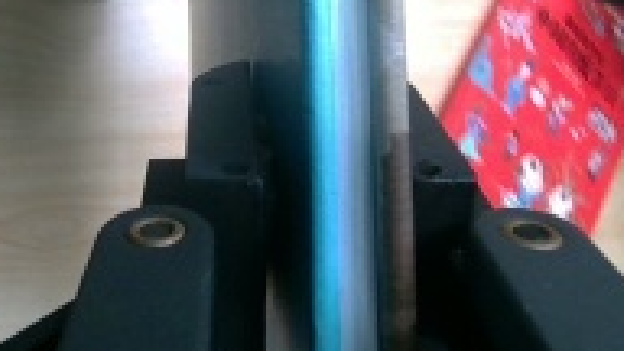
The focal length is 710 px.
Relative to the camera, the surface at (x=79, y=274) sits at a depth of 35.0cm.
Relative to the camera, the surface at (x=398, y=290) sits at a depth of 7.2cm.
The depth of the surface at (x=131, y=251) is 7.0cm.
